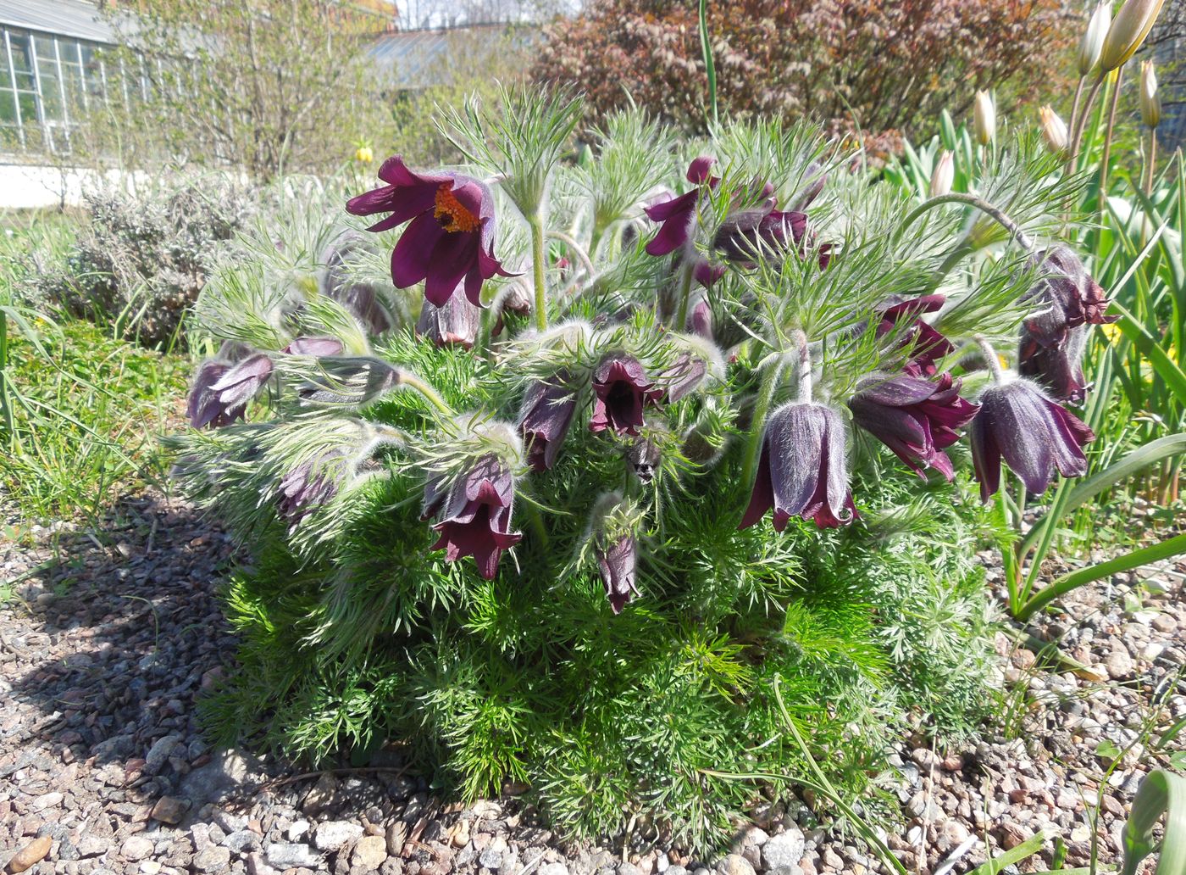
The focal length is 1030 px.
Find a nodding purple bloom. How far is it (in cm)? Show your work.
Location: (435, 229)
Edge pixels: (379, 168), (482, 282)
Apparent size = √((482 - 379)² + (282 - 168)²) = 154 px
Real size ≈ 5.4 cm
Depth = focal length × real size / apparent size = 1030 × 5.4 / 154 = 36.1 cm
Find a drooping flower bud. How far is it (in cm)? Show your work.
Location: (802, 468)
Edge pixels: (785, 527), (810, 403)
Apparent size = √((810 - 785)² + (527 - 403)²) = 126 px
Real size ≈ 3.9 cm
Depth = focal length × real size / apparent size = 1030 × 3.9 / 126 = 31.9 cm
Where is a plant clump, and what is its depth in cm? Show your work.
Location: (623, 459)
Edge pixels: (231, 524), (1100, 317)
Apparent size = √((1100 - 231)² + (524 - 317)²) = 893 px
Real size ≈ 34.0 cm
Depth = focal length × real size / apparent size = 1030 × 34.0 / 893 = 39.2 cm
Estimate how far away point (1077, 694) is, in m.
0.473
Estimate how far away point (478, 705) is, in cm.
39.0
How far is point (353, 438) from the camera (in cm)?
37.0
